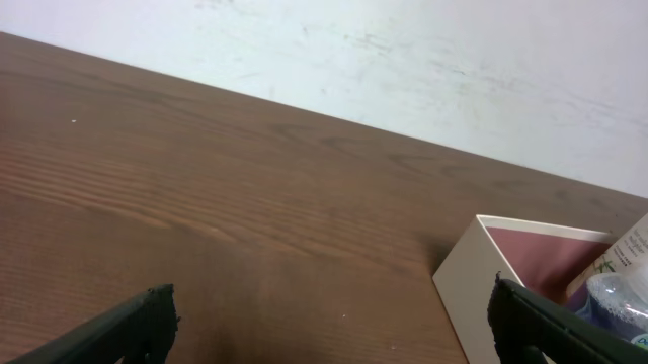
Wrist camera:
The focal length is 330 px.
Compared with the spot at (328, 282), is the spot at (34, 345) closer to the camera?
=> yes
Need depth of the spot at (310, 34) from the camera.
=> 0.531 metres
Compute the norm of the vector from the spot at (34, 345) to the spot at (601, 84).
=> 0.808 metres
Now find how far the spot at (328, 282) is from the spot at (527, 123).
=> 0.527 metres
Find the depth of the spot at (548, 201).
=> 0.567 metres
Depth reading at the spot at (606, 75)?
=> 0.560 metres
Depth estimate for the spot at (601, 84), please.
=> 0.569 metres
